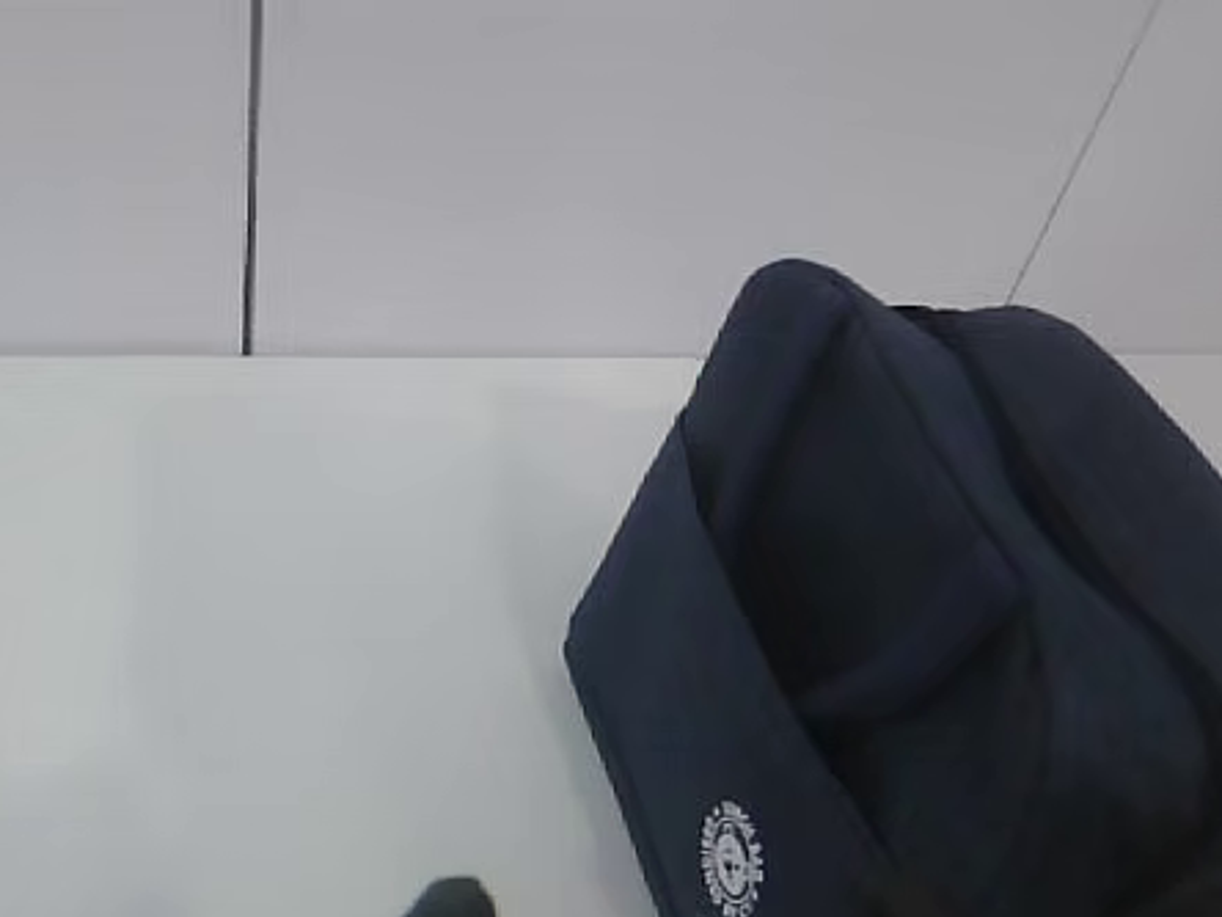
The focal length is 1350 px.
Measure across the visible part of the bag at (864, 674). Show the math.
Real span ≈ 21.1 cm
Edges: (624, 815), (1211, 472)
Span in pixels = √((1211 − 624)² + (815 − 472)²) = 680 px
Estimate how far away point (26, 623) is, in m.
0.465
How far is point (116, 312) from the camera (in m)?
0.557
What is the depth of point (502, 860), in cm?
44.9
